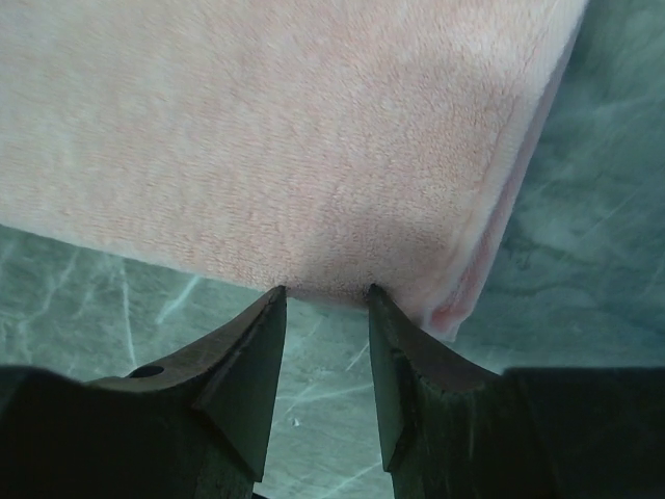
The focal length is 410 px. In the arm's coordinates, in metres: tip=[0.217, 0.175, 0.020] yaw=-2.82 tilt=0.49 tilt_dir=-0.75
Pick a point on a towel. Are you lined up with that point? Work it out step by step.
Towel: at (324, 150)
Where the gripper would land: (331, 288)
Gap right in the image: about -0.003 m
Gap up in the image: about 0.052 m
Image right, in the arm's axes = (cos(yaw), sin(yaw)) = (cos(-2.82), sin(-2.82)) = (-0.949, -0.316)
Image up, in the arm's axes = (-sin(yaw), cos(yaw)) = (0.316, -0.949)
Move = gap right * image right + gap up * image up = -0.003 * (-0.949, -0.316) + 0.052 * (0.316, -0.949) = (0.019, -0.048) m
Goal = tip + move = (0.217, 0.175) + (0.019, -0.048) = (0.236, 0.127) m
Distance to move = sqrt(0.019^2 + (-0.048)^2) = 0.052 m
Lined up (within 0.02 m)? 0.052 >= 0.02, so no
